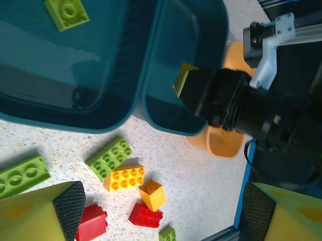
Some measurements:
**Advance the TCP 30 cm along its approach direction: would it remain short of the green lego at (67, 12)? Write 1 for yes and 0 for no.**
0

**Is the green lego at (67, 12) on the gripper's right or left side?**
Easy: left.

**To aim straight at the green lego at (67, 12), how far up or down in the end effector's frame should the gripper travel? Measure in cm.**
Approximately 8.2 cm up.

